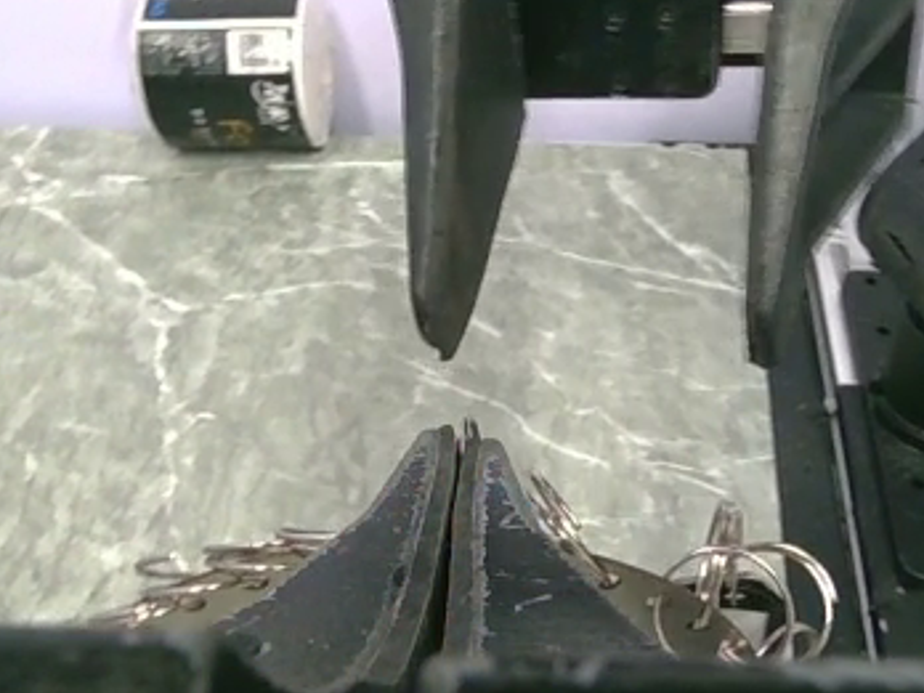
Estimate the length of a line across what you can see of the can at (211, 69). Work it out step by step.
Real size ≈ 11.7 cm
Endpoints: (139, 69), (330, 69)
Size in pixels = 330 − 139 = 191 px
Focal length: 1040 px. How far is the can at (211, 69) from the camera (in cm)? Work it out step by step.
Depth = focal length × real size ÷ size in pixels = 1040 × 11.7 ÷ 191 = 63.7 cm
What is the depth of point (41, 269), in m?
0.611
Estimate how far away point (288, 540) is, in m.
0.455
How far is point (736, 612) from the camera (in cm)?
42.3
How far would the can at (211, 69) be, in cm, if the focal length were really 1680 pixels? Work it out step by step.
Depth = focal length × real size ÷ size in pixels = 1680 × 11.7 ÷ 191 = 102.9 cm
